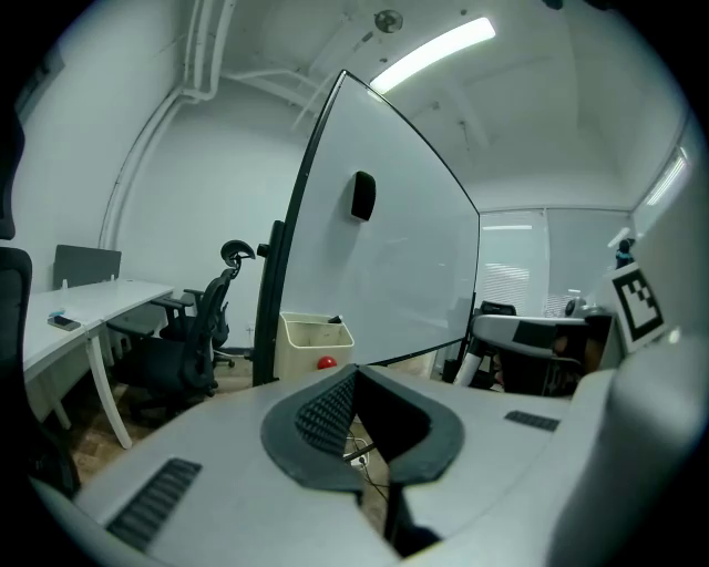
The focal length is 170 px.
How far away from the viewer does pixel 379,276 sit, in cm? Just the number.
44.2
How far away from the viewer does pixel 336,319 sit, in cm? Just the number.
32.8
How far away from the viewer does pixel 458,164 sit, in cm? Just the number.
239.7
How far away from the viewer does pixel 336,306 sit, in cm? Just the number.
37.3
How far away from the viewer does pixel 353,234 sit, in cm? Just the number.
38.2
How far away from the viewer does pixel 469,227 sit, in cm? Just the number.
85.3
